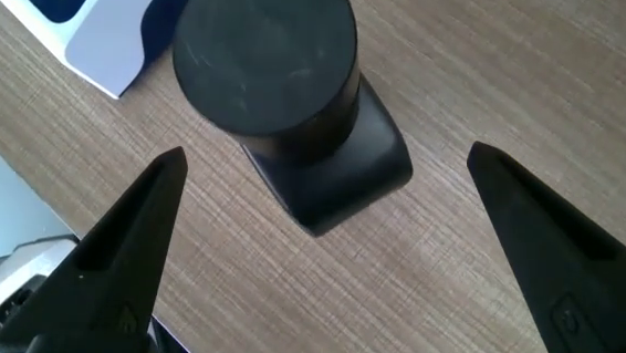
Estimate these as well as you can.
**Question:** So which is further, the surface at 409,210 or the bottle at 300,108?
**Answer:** surface at 409,210

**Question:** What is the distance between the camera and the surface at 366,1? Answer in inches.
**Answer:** 7.8

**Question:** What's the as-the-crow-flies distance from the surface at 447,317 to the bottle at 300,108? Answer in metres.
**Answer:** 0.162

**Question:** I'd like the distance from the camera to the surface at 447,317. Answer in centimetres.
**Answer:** 18.0

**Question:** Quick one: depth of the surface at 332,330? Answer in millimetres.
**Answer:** 184

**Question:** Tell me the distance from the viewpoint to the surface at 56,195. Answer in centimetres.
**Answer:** 20.6

